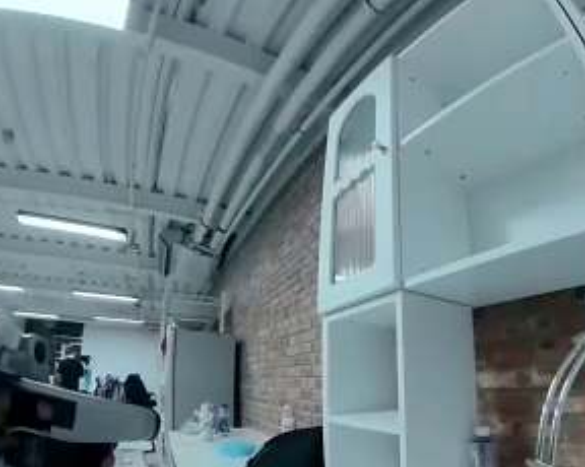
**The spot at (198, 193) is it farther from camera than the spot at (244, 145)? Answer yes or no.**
Yes.

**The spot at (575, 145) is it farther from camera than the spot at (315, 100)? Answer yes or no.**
No.

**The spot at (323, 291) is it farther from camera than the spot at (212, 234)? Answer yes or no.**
No.

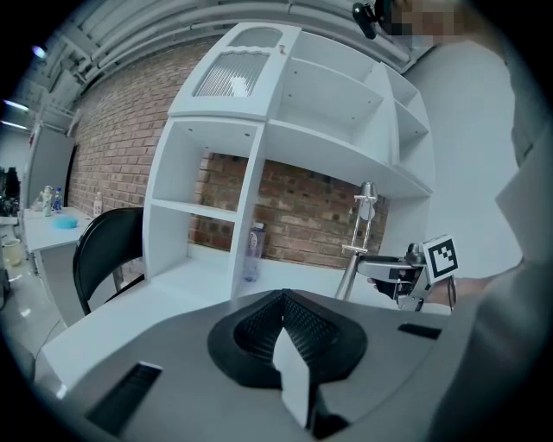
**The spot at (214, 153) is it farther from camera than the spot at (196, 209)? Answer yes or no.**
Yes.

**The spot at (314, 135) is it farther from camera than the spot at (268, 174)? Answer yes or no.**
No.

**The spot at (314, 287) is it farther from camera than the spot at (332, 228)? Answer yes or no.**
No.

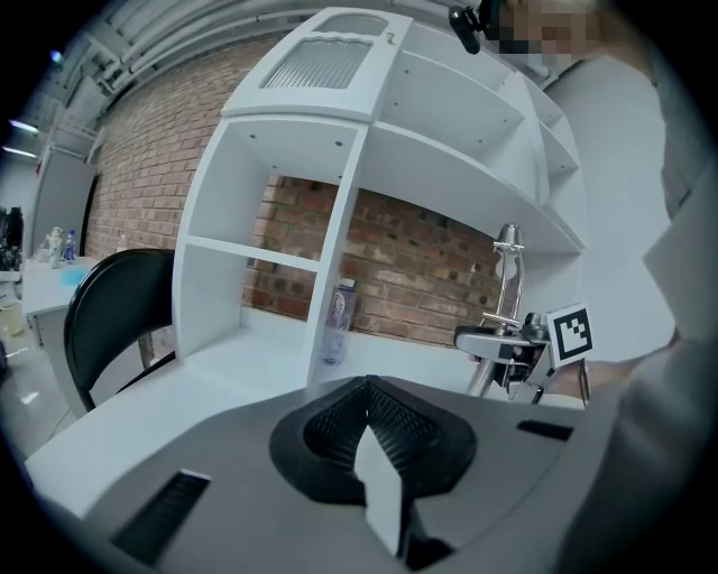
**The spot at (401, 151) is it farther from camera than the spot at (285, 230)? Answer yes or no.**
No.

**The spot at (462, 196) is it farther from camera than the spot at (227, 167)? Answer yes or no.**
Yes.

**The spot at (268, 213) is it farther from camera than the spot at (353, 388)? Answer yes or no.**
Yes.

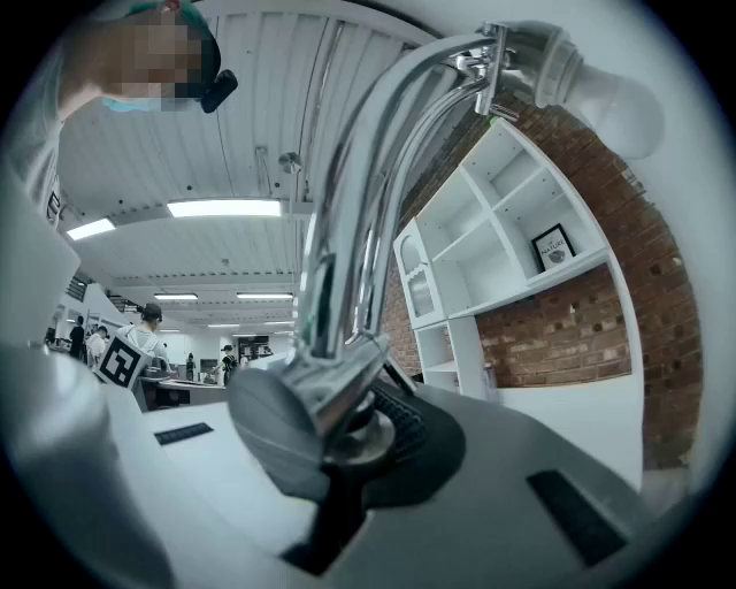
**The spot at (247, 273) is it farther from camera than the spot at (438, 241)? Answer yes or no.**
Yes.

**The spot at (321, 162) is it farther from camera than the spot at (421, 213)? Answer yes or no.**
Yes.

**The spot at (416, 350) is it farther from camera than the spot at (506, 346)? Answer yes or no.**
Yes.

